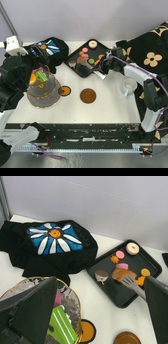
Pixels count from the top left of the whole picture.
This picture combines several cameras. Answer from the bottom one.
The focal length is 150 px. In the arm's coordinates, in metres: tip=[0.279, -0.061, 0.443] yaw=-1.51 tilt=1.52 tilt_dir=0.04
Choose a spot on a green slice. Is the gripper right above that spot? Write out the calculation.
Green slice: at (62, 324)
Going straight down, the gripper lands at: (74, 324)
Gap right in the picture ~ -0.023 m
Gap up in the picture ~ -0.007 m
Picture right, in the arm's axes = (cos(yaw), sin(yaw)) = (cos(-1.51), sin(-1.51)) = (0.061, -0.998)
Picture up, in the arm's axes = (-sin(yaw), cos(yaw)) = (0.998, 0.061)
Move = gap right * picture right + gap up * picture up = -0.023 * (0.061, -0.998) + (-0.007) * (0.998, 0.061) = (-0.008, 0.023) m
New position = tip + move = (0.279, -0.061) + (-0.008, 0.023) = (0.271, -0.038) m
Length of the move = sqrt((-0.008)**2 + 0.023**2) = 0.024 m
Lined up (within 0.02 m)? 0.024 >= 0.02, so no
